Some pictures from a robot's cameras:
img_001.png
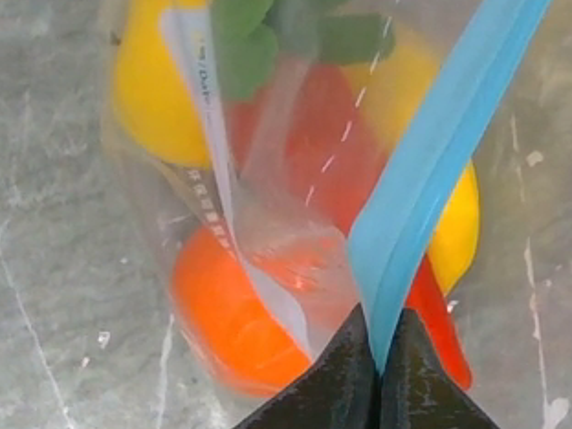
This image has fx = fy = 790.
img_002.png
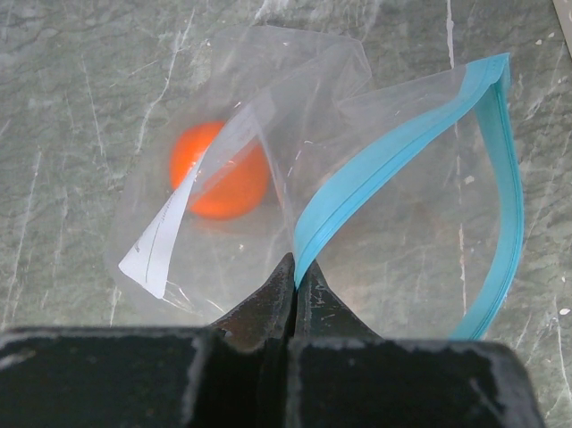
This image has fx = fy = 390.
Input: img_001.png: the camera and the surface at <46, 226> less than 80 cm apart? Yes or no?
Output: Yes
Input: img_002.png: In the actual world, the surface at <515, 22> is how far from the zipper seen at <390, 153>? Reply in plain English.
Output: Looks like 27.2 cm.
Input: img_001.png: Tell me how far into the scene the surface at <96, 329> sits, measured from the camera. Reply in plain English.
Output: Approximately 34.8 cm.
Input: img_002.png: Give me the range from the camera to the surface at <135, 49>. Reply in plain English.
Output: Around 34.7 cm.
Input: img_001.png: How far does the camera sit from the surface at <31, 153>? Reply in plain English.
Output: 33.7 cm or so.
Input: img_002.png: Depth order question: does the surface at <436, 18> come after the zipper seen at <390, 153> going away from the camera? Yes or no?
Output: Yes
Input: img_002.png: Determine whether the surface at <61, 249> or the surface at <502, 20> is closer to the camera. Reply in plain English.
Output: Looks like the surface at <502, 20>.
